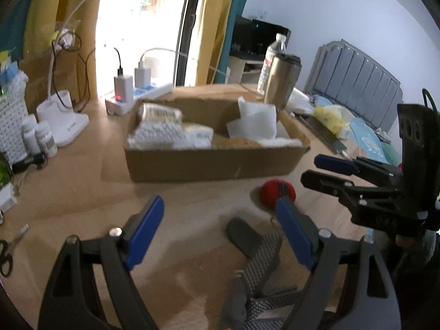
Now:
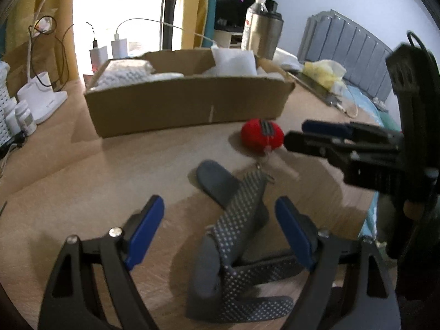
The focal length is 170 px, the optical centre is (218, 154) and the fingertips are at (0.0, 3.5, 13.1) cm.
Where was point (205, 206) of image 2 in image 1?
[233, 255]
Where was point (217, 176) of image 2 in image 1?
[242, 230]
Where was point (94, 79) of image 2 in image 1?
[131, 128]
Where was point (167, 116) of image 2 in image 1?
[199, 173]
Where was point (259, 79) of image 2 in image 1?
[282, 148]
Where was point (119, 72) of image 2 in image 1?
[156, 124]
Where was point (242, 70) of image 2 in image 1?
[264, 126]
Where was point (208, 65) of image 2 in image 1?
[233, 117]
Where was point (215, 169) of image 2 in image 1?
[240, 224]
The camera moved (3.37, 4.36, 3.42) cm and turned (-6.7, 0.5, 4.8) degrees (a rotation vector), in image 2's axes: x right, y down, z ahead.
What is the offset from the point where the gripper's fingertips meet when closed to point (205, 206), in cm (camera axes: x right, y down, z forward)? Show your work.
In image 1: (233, 255)
Lens distortion: too large to triangulate
Depth ≈ 14.0 cm
Right of the camera = (x - centre x) * depth / focal length = (205 - 218) * 14.0 / 170 = -1.1 cm
Down from the camera = (y - centre y) * depth / focal length = (206 - 154) * 14.0 / 170 = 4.3 cm
From the fingertips = (right, down, depth) - fingertips = (-1.1, 4.3, 14.0) - (0.0, 3.5, 13.1) = (-1.1, 0.8, 0.9) cm
Would the fingertips close on that exact spot? maybe
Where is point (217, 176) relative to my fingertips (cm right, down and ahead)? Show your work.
In image 1: (242, 230)
Lens distortion: too large to triangulate
Depth ≈ 15.3 cm
Right of the camera = (x - centre x) * depth / focal length = (217 - 218) * 15.3 / 170 = -0.1 cm
Down from the camera = (y - centre y) * depth / focal length = (176 - 154) * 15.3 / 170 = 2.0 cm
From the fingertips = (right, down, depth) - fingertips = (-0.1, 2.0, 15.3) - (0.0, 3.5, 13.1) = (-0.1, -1.5, 2.2) cm
Would the fingertips close on that exact spot? no
